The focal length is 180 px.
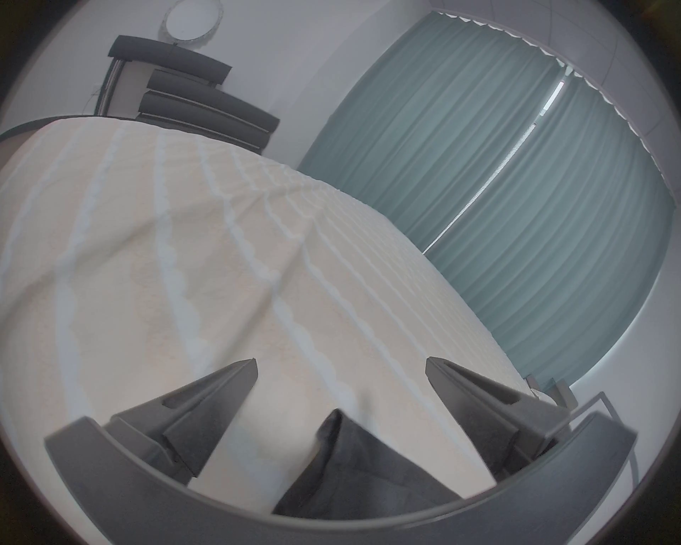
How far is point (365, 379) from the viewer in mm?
146

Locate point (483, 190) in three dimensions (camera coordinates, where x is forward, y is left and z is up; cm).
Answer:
(106.2, -105.4, 60.7)

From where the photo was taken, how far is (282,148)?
5.690 ft

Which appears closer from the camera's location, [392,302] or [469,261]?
[392,302]

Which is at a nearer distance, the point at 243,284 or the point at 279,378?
the point at 279,378

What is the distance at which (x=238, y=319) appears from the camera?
11.3 centimetres

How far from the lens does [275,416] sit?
86 millimetres

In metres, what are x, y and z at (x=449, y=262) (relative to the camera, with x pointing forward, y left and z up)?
(1.256, -0.824, 0.075)

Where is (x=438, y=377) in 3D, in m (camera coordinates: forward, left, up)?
(0.077, -0.049, -0.052)

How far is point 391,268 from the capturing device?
414 millimetres

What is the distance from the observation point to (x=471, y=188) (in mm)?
1112

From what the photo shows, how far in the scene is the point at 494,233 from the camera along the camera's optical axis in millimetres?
1057

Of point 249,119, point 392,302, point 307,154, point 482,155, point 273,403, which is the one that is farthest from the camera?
point 307,154

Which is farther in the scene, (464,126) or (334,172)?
(334,172)

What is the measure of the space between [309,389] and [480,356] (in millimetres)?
522

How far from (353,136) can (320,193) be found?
1613mm

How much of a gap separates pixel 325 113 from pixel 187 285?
2.328 m

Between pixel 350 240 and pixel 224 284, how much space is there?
0.278 m

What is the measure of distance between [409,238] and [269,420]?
1506mm

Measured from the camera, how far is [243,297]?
127mm

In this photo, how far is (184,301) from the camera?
3.78 inches

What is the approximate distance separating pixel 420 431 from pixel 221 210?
307 mm

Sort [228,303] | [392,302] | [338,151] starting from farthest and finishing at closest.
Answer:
[338,151] → [392,302] → [228,303]
